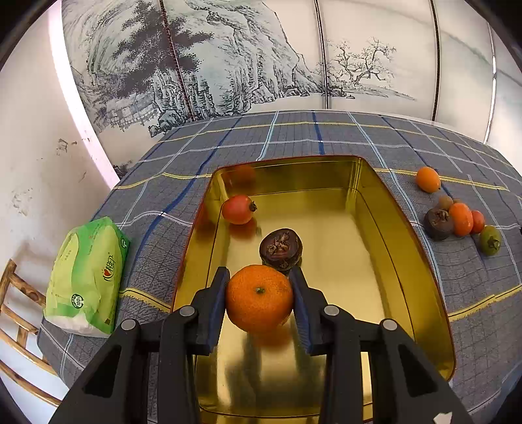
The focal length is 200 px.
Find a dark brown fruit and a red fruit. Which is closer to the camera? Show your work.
Dark brown fruit: at (281, 248), depth: about 16.8 cm
Red fruit: at (238, 209), depth: about 20.5 cm
Comparison: 16.8 < 20.5
Closer to the camera: dark brown fruit
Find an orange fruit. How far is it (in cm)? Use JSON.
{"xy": [258, 296], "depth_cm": 9.3}
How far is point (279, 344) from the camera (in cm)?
13.1
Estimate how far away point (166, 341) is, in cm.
5.7
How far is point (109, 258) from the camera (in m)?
0.169
